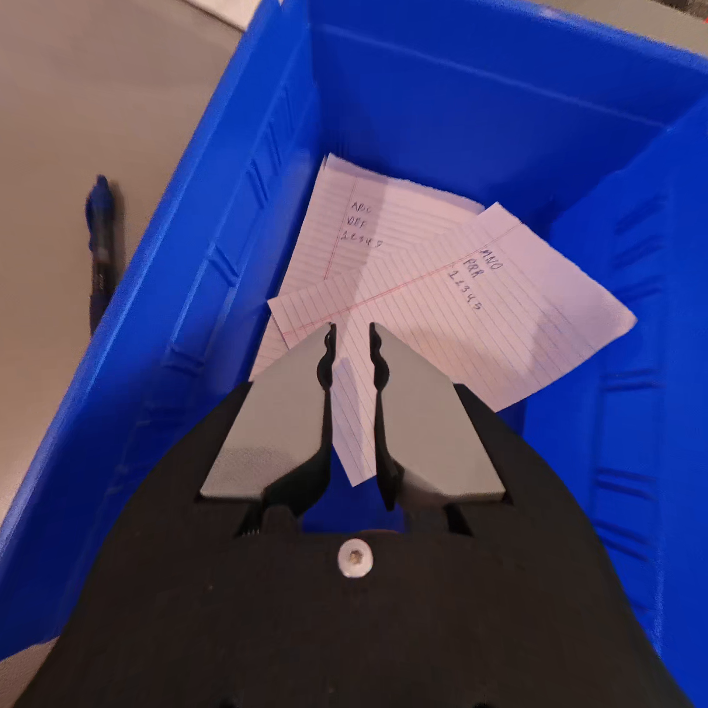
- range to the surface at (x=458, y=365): 19.3 centimeters
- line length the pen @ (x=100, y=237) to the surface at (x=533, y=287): 28.3 centimeters
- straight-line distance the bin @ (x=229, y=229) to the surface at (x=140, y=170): 14.9 centimeters
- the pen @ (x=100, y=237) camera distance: 19.3 centimeters
